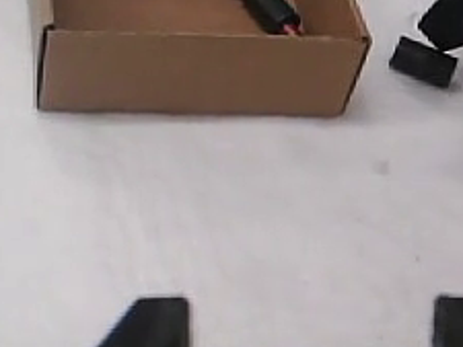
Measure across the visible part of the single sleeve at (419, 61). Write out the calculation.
True size ≈ 3.4 cm
Edges: (394, 51), (454, 75)
Size in pixels = √((454 - 394)² + (75 - 51)²) = 65 px
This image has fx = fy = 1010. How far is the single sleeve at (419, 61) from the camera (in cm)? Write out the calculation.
Distance = focal length × true size / size in pixels = 1010 × 3.4 / 65 = 52.8 cm
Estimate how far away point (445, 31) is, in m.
0.52
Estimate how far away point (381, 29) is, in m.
0.57
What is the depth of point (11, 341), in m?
0.37
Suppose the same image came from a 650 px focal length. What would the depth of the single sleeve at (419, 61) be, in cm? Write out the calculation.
Distance = focal length × true size / size in pixels = 650 × 3.4 / 65 = 34.0 cm
